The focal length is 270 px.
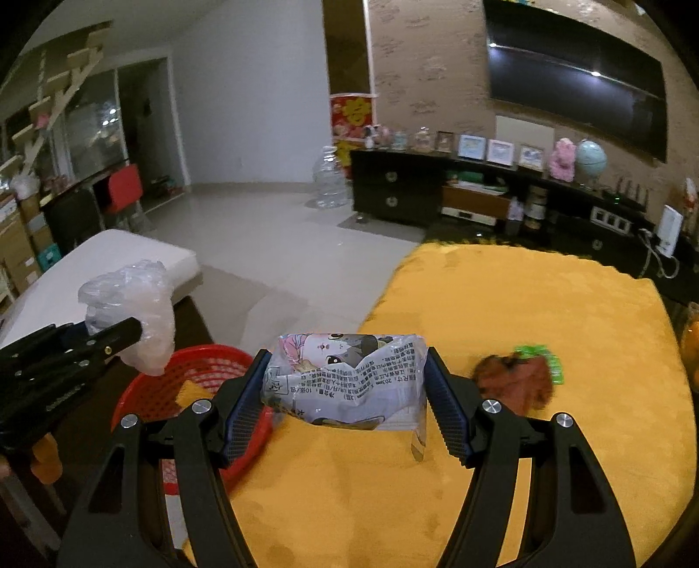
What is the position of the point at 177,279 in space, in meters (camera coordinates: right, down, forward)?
(-0.355, -0.017, 0.483)

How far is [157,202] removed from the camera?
2.913 m

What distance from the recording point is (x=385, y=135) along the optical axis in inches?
51.45

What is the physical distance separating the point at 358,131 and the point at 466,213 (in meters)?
0.956

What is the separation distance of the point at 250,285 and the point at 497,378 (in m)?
1.098

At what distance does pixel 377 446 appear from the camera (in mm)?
211

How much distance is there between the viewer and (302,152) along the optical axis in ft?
6.579

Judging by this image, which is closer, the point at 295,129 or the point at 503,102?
the point at 503,102

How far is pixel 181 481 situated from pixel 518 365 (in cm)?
24.7

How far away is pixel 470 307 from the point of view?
352 mm

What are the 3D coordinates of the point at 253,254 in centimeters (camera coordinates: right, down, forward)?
(-50.3, -17.6, 137.4)

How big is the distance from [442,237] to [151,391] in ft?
1.909

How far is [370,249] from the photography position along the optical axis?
1.307 meters

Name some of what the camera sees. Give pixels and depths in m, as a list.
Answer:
- fuzzy yellow tablecloth [525, 314]: 0.330 m
- brown peel [514, 382]: 0.192 m
- printed cartoon wrapper [344, 379]: 0.095 m

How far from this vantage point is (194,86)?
2.070 metres

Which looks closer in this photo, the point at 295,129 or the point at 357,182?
the point at 357,182

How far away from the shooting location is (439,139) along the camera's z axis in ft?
3.763
